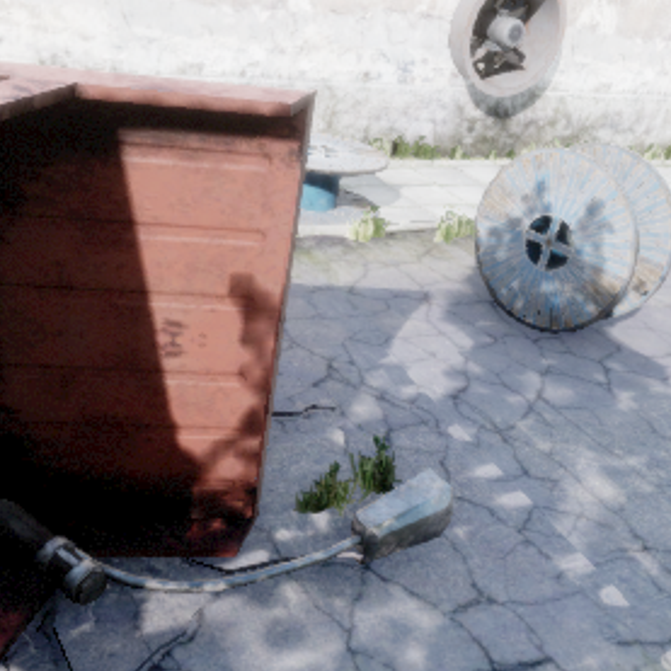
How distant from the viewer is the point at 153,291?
15.0 feet

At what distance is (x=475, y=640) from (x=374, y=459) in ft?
5.06

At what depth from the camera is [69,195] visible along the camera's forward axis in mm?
4206

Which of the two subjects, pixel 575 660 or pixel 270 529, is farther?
pixel 270 529

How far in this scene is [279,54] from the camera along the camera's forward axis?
1359 centimetres

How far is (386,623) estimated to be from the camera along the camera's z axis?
16.8ft

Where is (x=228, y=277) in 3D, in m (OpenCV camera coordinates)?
(-0.66, -0.34, 4.63)

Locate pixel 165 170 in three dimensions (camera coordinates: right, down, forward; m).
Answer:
(-0.95, -0.90, 4.24)

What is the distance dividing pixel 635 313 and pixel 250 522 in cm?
680

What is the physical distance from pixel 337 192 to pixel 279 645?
8.42m

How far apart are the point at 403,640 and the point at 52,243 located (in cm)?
332

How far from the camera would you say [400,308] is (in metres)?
9.46

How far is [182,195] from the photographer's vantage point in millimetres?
4329

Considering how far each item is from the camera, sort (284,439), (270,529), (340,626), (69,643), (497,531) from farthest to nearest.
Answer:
1. (284,439)
2. (497,531)
3. (270,529)
4. (340,626)
5. (69,643)

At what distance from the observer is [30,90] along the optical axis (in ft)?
11.2

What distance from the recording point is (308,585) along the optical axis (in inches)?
208

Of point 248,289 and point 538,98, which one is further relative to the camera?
point 538,98

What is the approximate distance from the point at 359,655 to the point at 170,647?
1.19 metres

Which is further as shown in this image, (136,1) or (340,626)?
(136,1)

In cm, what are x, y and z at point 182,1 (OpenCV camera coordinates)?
(-249, -531, 1246)

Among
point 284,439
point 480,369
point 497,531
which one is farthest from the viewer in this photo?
point 480,369

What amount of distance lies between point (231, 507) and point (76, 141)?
2.75m

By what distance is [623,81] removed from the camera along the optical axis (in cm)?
1723
